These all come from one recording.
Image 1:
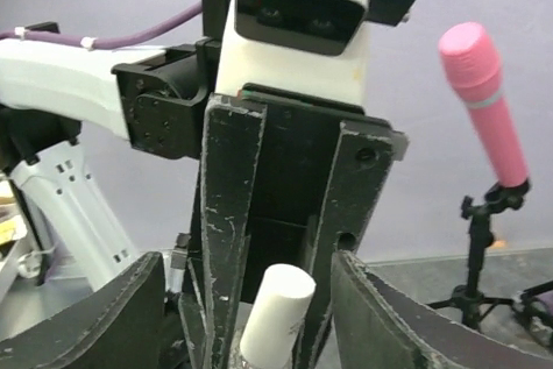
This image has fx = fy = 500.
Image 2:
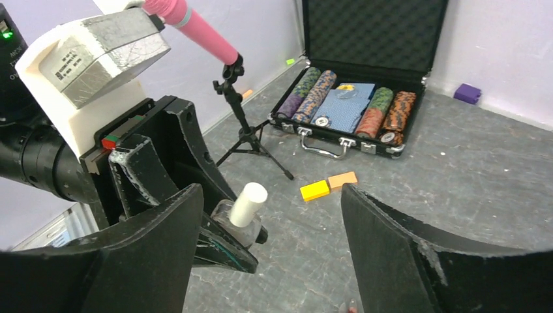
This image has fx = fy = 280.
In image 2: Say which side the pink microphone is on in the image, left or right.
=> left
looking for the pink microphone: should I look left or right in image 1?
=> right
